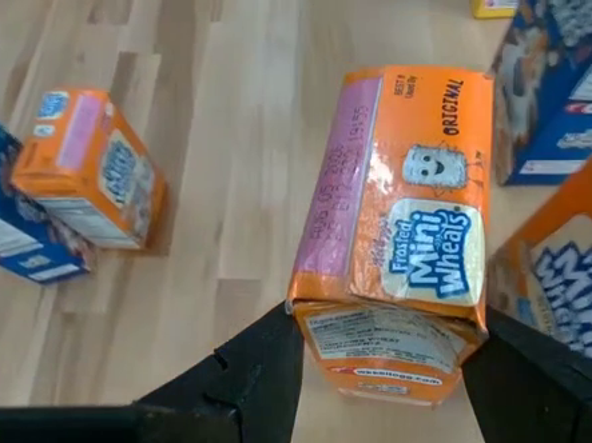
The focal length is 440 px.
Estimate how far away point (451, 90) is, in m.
0.107
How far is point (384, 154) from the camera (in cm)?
10.1
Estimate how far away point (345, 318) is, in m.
0.093
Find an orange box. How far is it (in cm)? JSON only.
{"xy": [87, 172], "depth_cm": 27.5}
